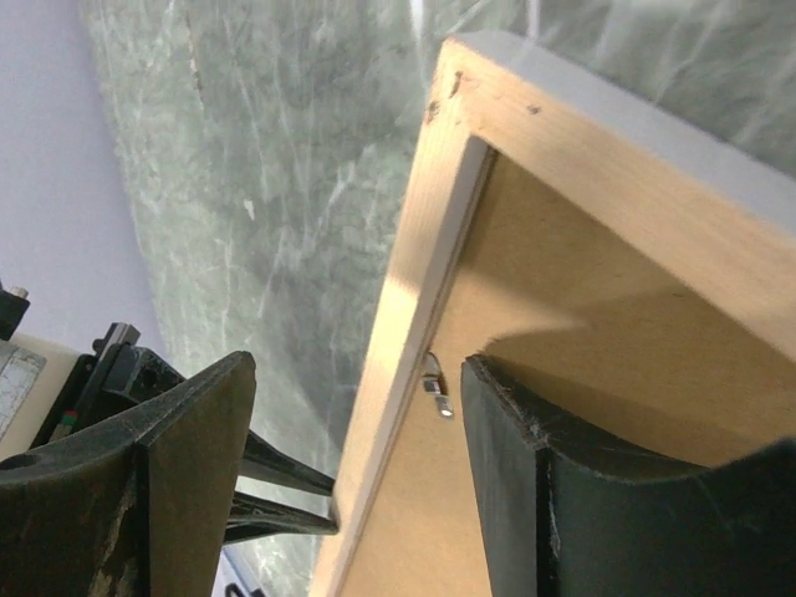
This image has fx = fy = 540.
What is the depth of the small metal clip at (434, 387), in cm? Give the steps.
True size ≈ 2.1 cm
Opposite edges: (425, 355), (443, 417)
Size in the image = sqrt((443 - 425)^2 + (417 - 355)^2) = 65 px
Depth = focal length * true size / size in the image = 540 * 2.1 / 65 = 17.4 cm
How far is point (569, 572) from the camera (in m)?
0.069
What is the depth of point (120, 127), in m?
0.474
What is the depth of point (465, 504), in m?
0.179
